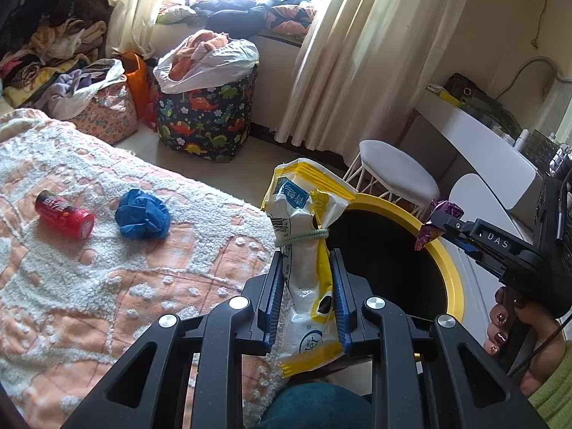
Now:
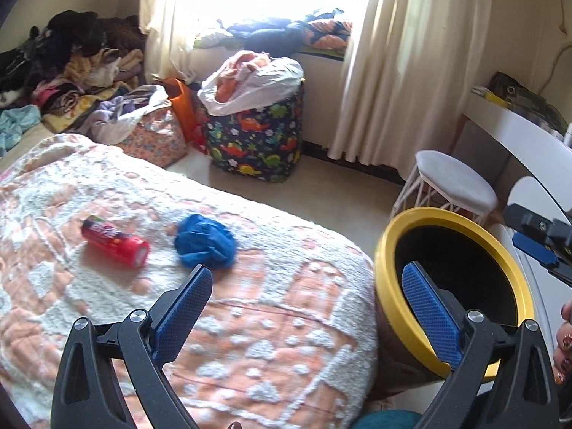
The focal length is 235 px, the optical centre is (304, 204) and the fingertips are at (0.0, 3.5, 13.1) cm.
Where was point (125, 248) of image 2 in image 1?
[73, 220]
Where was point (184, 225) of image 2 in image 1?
[124, 199]
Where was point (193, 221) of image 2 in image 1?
[133, 196]
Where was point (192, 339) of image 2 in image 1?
[128, 304]
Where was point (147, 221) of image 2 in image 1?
[93, 195]
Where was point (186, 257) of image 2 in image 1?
[124, 229]
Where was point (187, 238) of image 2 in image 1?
[126, 211]
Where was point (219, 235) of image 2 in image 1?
[155, 209]
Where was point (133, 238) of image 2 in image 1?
[79, 211]
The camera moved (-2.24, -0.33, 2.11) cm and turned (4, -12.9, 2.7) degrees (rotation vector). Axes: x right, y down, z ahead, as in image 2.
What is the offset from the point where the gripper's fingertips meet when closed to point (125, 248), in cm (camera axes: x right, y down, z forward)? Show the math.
Match in image 1: (73, 220)
Lens distortion: too large to triangulate
Depth ≈ 17.5 cm
Right of the camera ≈ -17.2 cm
Down from the camera ≈ 4.3 cm
Offset = (right, down, depth) − fingertips = (-17.2, 4.3, 17.5) − (0.0, 3.5, 13.1) = (-17.2, 0.8, 4.4) cm
Would closing now pinch that exact spot? no
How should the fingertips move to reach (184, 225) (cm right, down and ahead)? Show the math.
Match in image 1: (124, 199)
Lens distortion: too large to triangulate
Depth ≈ 21.8 cm
Right of the camera ≈ -12.3 cm
Down from the camera ≈ 2.2 cm
Offset = (right, down, depth) − fingertips = (-12.3, 2.2, 21.8) − (0.0, 3.5, 13.1) = (-12.3, -1.3, 8.7) cm
Would closing now pinch that exact spot? no
